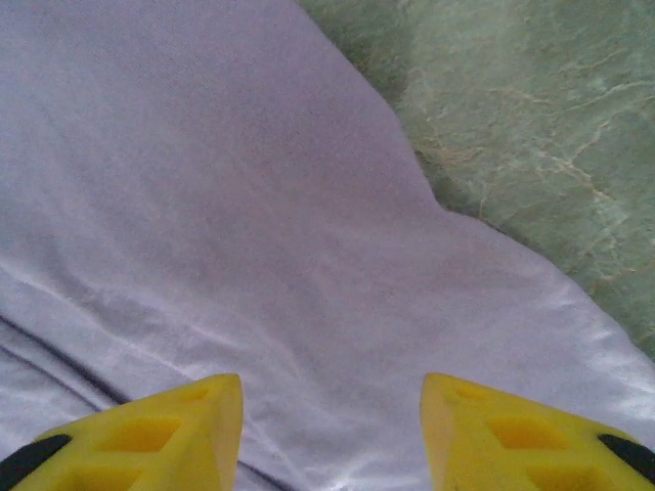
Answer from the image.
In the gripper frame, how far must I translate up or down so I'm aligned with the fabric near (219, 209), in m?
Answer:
0.032 up
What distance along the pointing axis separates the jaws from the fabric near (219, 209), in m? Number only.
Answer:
0.035
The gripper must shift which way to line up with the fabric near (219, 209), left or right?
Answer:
left
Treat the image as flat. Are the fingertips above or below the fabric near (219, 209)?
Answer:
below
